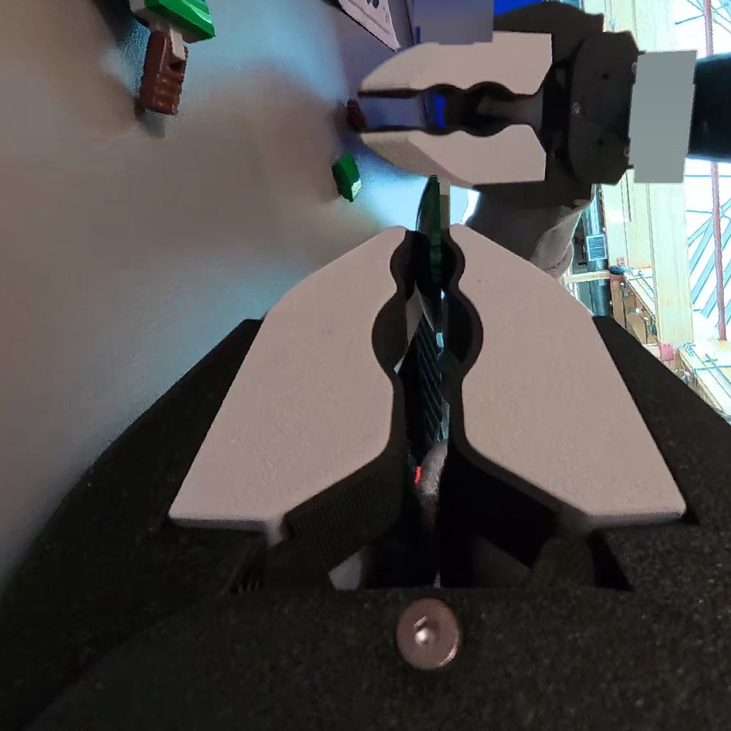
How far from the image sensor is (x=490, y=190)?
22.5 centimetres

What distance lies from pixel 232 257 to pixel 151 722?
9.8cm

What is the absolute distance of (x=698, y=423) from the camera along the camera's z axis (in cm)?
7.2

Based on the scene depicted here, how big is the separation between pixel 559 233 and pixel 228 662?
290mm

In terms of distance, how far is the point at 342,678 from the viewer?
0.054 metres

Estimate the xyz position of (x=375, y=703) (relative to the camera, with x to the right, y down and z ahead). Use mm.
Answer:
(2, 28, 52)

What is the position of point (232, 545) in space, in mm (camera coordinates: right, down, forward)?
(-15, 20, 69)

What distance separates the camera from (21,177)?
0.080 meters

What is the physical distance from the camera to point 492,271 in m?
0.104

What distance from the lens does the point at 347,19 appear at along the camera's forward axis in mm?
241

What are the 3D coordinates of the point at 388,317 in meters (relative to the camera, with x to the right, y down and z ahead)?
(0.005, -0.010, 0.098)

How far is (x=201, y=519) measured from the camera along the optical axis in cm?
7.2

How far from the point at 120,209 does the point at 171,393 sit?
3.7 centimetres

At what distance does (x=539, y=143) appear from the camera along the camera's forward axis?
0.225m

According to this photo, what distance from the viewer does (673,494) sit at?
0.066 m

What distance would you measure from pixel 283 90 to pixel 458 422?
0.140 metres
